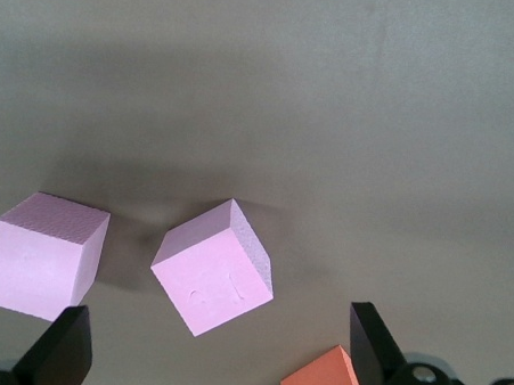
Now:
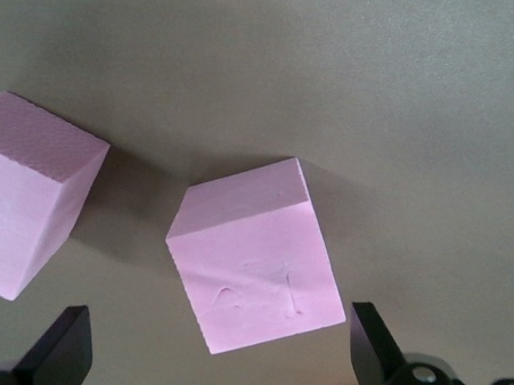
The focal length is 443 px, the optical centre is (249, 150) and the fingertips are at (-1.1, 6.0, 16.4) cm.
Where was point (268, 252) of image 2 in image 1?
[214, 263]
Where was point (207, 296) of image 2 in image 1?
[183, 299]
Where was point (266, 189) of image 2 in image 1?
[210, 224]
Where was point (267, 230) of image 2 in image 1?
[210, 249]
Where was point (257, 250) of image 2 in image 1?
[207, 263]
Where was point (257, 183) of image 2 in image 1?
[206, 221]
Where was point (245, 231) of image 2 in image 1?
[197, 253]
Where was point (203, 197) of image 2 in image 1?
[174, 236]
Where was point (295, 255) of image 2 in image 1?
[231, 262]
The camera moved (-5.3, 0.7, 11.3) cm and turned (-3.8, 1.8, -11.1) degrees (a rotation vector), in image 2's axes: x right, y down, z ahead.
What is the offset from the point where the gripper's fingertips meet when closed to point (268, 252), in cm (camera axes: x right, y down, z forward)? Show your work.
Same point in image 1: (214, 263)
Lens distortion: small
Corrected for the turn = (214, 263) rotated by (3.8, -1.8, 11.1) degrees = (183, 223)
Disparity in x = 183 - 268 = -85 px
Pixels from centre = 183 - 249 = -66 px
Depth = (focal length * move right - pixels from centre * move ahead) / disparity = (443 * (-5.3) - (-66) * 11.3) / (-85) = (-2347.9 - (-745.8)) / (-85) = -1602.1 / (-85) = 18.8 cm
Right of the camera = (x - centre x) * depth / focal length = (268 - 249) * 18.8 / 443 = 0.8 cm
Down from the camera = (y - centre y) * depth / focal length = (252 - 150) * 18.8 / 443 = 4.3 cm
Offset = (right, down, depth) - fingertips = (0.8, 4.3, 18.8) - (-1.1, 6.0, 16.4) = (1.9, -1.7, 2.4) cm
Is that point where the fingertips would close? no
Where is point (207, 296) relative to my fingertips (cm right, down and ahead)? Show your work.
Same point in image 1: (183, 299)
Lens distortion: small
Corrected for the turn = (183, 299) rotated by (3.8, -1.8, 11.1) degrees = (146, 251)
Disparity in x = 146 - 207 = -61 px
Pixels from centre = 146 - 249 = -103 px
Depth = (focal length * move right - pixels from centre * move ahead) / disparity = (443 * (-5.3) - (-103) * 11.3) / (-61) = (-2347.9 - (-1163.9)) / (-61) = -1184 / (-61) = 19.4 cm
Right of the camera = (x - centre x) * depth / focal length = (207 - 249) * 19.4 / 443 = -1.8 cm
Down from the camera = (y - centre y) * depth / focal length = (296 - 150) * 19.4 / 443 = 6.4 cm
Offset = (right, down, depth) - fingertips = (-1.8, 6.4, 19.4) - (-1.1, 6.0, 16.4) = (-0.7, 0.4, 3.0) cm
Is that point where the fingertips would close? no
